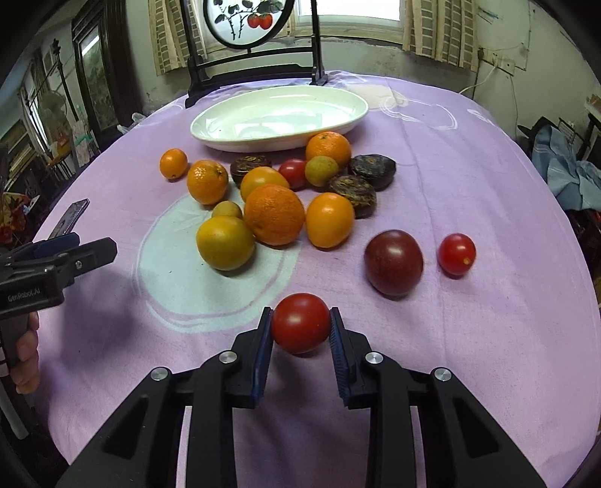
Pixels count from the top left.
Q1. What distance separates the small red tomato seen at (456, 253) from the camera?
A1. 13 cm

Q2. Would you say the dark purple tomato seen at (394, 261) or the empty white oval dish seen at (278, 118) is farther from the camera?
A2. The empty white oval dish

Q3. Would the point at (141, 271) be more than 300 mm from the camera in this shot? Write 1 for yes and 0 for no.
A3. 0

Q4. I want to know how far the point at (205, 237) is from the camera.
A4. 14 cm

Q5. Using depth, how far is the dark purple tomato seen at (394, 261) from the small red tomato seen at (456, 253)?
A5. 5 cm

